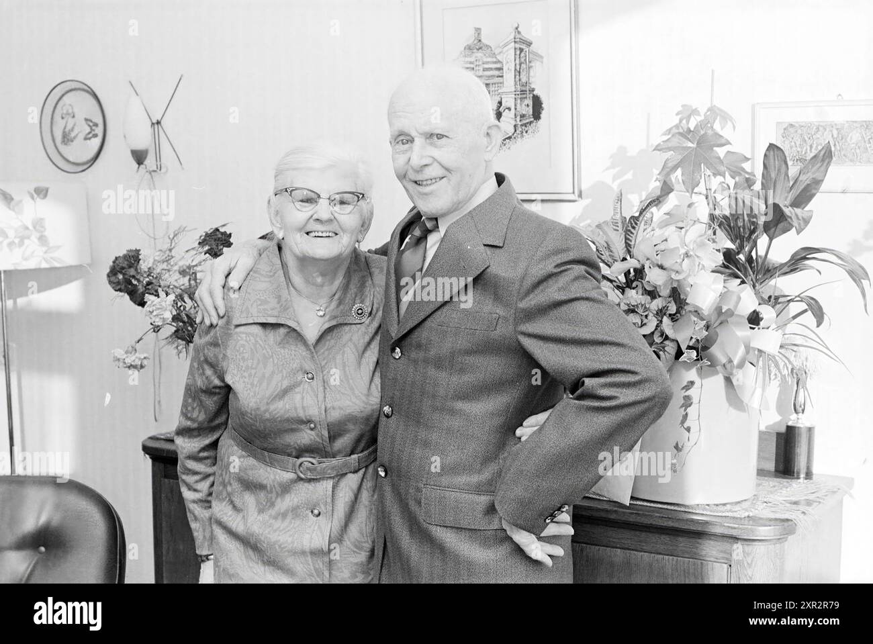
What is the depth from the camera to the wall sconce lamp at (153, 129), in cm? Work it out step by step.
Opposite edges: (182, 73), (182, 167)
Physical size across the line of sight ~ 29.4 cm
Size in pixels = 167 - 73 = 94 px
Focal length ~ 910 px
Depth = focal length * physical size / size in pixels = 910 * 29.4 / 94 = 284.6 cm
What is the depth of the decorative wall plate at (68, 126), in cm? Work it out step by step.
Opposite edges: (72, 79), (73, 174)
Physical size across the line of sight ~ 31.5 cm
Size in pixels = sqrt((73 - 72)**2 + (174 - 79)**2) = 95 px
Depth = focal length * physical size / size in pixels = 910 * 31.5 / 95 = 301.7 cm
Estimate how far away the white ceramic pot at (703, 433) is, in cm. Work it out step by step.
Opposite edges: (694, 366), (694, 505)
Physical size across the line of sight ~ 26.9 cm
Size in pixels = 505 - 366 = 139 px
Depth = focal length * physical size / size in pixels = 910 * 26.9 / 139 = 176.1 cm
